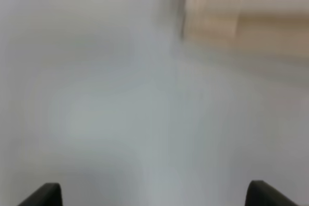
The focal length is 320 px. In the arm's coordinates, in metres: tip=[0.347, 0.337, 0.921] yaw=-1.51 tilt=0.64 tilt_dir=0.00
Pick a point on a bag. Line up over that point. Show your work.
Bag: pixel (246, 23)
Where the gripper would land: (139, 203)
Error right in the picture ~ 0.111 m
Error up in the picture ~ 0.180 m
Picture right, in the arm's axes = (cos(yaw), sin(yaw)) = (cos(-1.51), sin(-1.51)) = (0.061, -0.998)
Picture up, in the arm's axes = (-sin(yaw), cos(yaw)) = (0.998, 0.061)
Move = error right * picture right + error up * picture up = 0.111 * (0.061, -0.998) + 0.180 * (0.998, 0.061) = (0.186, -0.100) m
New position = tip + move = (0.347, 0.337) + (0.186, -0.100) = (0.533, 0.237) m
Length of the move = sqrt(0.186**2 + (-0.100)**2) = 0.211 m
Already lined up (within 0.02 m)? 0.211 >= 0.02, so no
